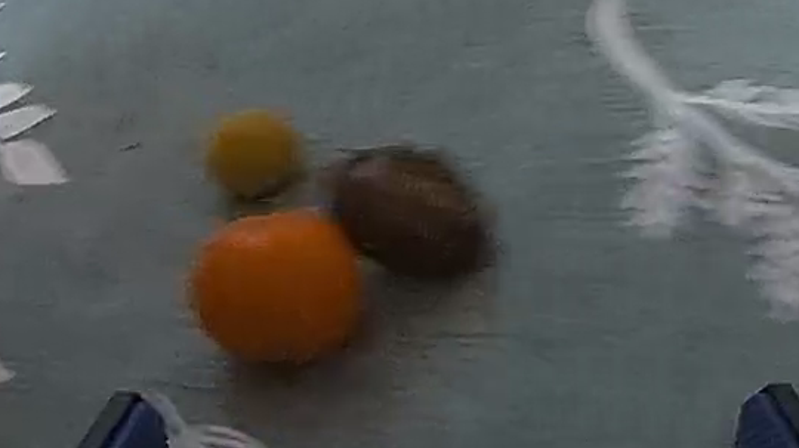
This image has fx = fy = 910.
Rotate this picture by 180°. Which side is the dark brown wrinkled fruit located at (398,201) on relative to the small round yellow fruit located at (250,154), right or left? left
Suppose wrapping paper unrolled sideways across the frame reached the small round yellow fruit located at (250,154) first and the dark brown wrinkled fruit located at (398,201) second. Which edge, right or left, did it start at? left
